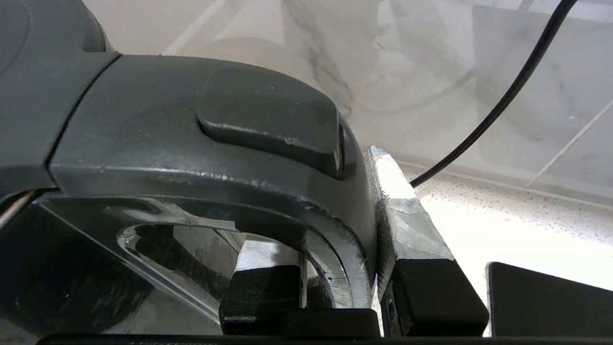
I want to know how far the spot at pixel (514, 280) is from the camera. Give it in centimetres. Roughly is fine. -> 31 cm
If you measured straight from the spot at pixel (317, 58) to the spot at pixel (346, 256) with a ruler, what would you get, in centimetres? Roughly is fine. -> 22 cm
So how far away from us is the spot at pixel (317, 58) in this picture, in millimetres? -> 268 mm
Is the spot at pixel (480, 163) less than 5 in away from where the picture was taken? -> no
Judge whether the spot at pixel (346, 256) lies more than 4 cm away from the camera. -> yes
